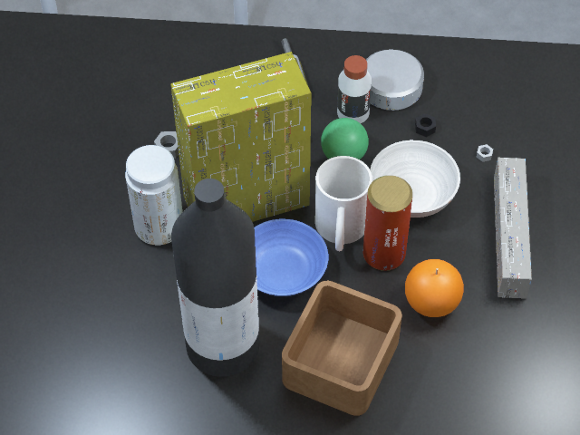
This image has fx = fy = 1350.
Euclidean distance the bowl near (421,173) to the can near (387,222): 0.2 m.
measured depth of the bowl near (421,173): 1.7 m.
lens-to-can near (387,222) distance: 1.6 m.
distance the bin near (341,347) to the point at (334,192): 0.2 m.
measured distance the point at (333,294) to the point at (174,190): 0.2 m.
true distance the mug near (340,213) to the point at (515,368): 0.3 m.
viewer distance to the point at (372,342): 1.6 m.
